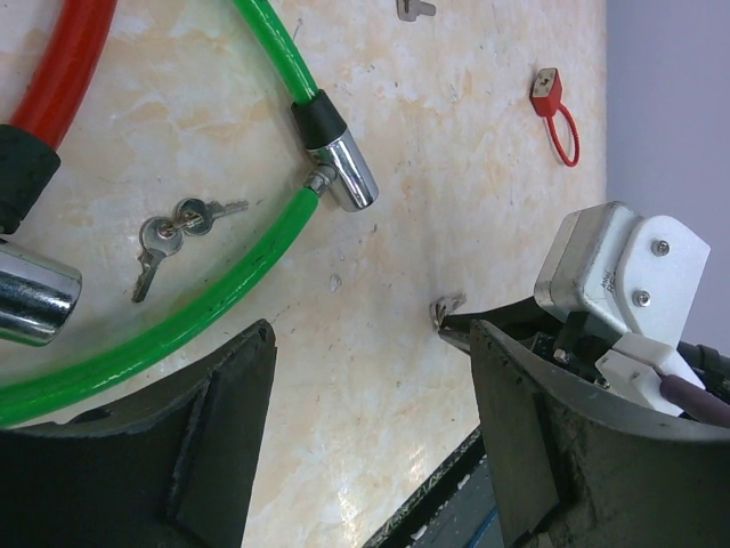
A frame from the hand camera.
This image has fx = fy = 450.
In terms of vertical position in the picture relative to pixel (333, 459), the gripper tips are further up.
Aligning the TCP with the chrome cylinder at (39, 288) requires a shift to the left.
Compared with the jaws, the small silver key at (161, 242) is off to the left.
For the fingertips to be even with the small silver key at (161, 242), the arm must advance 3.1cm.
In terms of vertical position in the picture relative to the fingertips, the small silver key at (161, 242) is further up.
